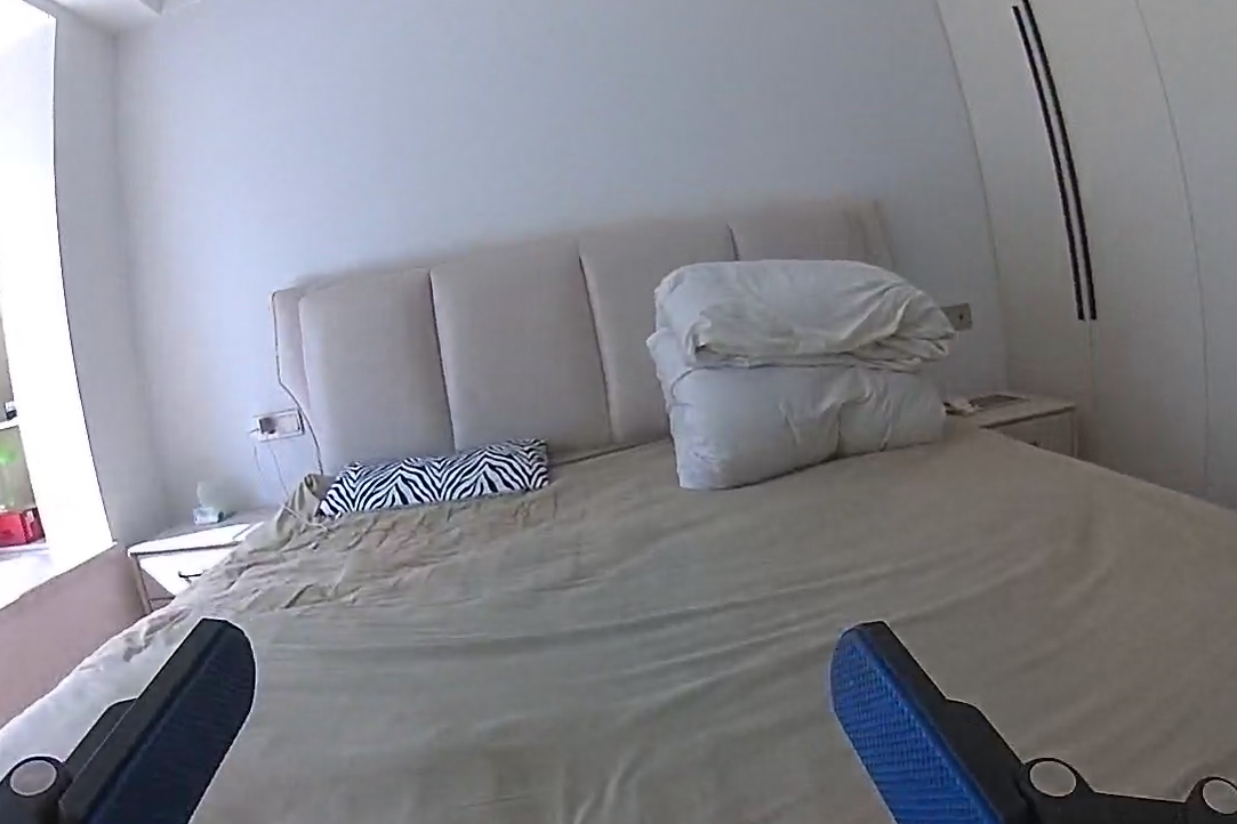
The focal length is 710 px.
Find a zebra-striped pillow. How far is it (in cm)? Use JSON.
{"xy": [494, 469], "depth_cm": 183.7}
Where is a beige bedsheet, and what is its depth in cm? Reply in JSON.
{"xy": [563, 701], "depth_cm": 74.9}
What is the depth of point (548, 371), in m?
2.04
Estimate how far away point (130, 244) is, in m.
2.24
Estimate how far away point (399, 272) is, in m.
2.12
